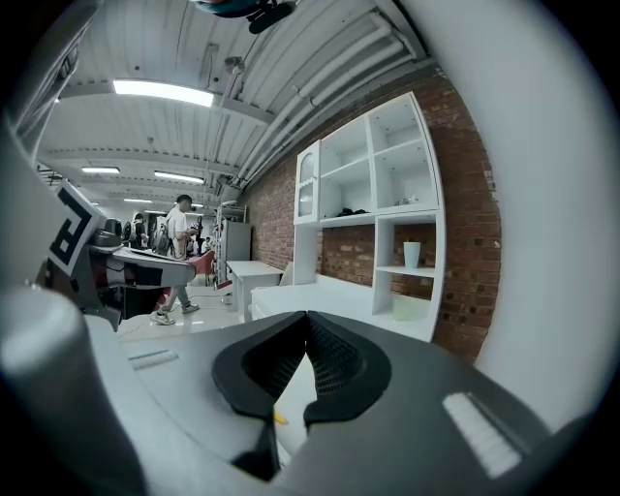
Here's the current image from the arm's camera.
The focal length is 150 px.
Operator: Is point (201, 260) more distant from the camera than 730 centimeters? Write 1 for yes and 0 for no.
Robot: 0
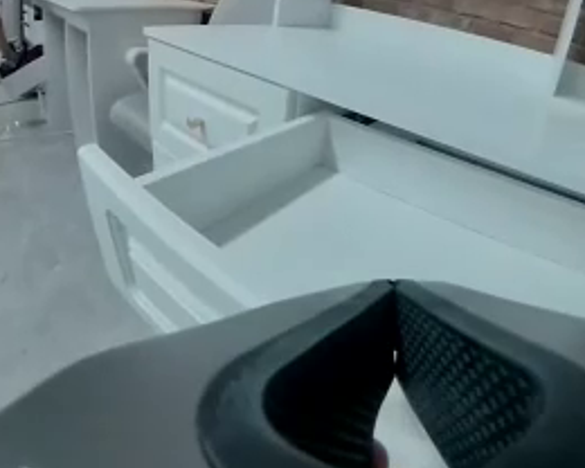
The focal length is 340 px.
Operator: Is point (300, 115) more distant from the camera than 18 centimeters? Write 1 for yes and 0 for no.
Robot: 1
